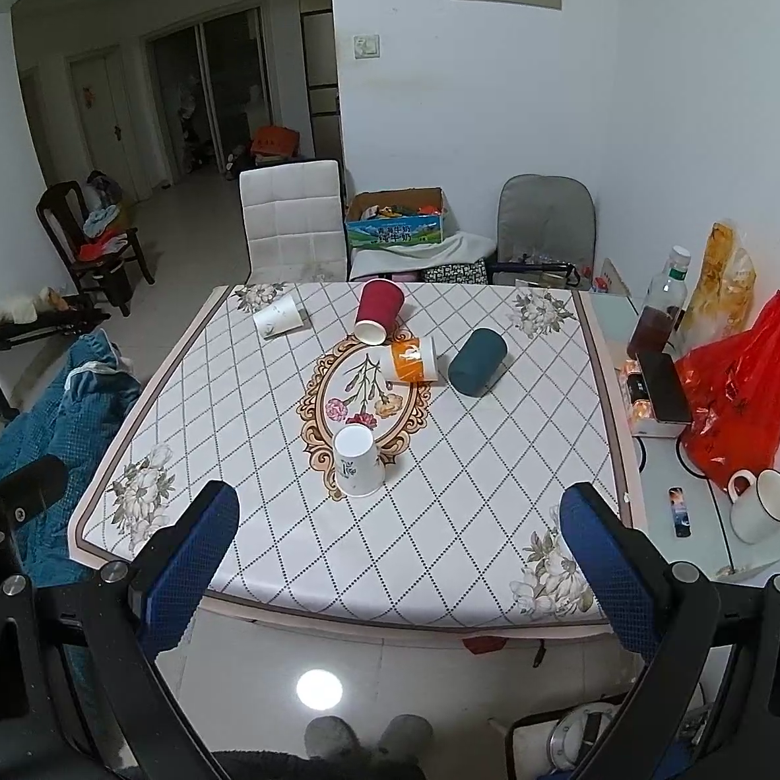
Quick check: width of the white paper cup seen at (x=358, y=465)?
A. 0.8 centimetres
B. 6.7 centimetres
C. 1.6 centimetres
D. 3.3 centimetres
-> B
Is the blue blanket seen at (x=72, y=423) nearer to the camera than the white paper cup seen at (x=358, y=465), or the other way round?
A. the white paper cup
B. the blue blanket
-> A
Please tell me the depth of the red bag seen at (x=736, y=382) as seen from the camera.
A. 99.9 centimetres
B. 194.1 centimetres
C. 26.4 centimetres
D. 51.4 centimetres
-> D
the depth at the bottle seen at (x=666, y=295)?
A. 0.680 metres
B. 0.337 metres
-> A
